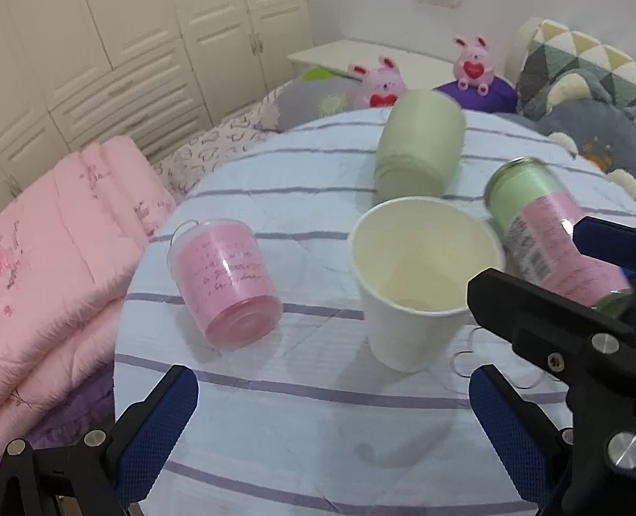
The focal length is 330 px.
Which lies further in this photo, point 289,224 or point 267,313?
point 289,224

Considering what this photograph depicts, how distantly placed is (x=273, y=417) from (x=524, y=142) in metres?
0.391

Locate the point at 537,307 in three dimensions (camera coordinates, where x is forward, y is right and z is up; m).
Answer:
(0.068, 0.054, -0.012)

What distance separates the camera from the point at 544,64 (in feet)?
2.102

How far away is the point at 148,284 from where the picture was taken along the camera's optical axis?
0.267m

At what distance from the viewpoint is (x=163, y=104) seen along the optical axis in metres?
1.489

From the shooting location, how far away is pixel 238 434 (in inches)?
6.94

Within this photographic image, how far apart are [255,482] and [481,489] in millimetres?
130

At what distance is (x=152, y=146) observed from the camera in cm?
158.0

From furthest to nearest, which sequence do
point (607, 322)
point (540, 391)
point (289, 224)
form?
point (289, 224), point (540, 391), point (607, 322)

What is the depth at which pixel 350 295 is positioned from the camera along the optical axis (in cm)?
23.0

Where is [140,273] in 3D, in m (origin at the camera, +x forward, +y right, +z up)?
(0.277, -0.167, -0.013)

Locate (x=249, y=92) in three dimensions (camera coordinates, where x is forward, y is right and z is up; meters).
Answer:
(1.762, -0.416, 0.991)

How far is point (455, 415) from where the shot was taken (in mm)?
164

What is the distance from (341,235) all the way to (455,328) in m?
0.145

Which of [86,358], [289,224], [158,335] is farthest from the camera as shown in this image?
[86,358]

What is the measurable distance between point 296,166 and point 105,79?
1.575 metres

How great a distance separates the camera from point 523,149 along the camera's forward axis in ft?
1.028

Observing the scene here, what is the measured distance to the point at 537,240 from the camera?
0.176 m

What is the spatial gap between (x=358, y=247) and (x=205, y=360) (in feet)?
0.448

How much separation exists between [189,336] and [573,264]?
0.863 ft

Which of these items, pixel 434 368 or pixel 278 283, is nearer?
pixel 434 368

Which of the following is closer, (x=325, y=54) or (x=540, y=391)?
(x=540, y=391)
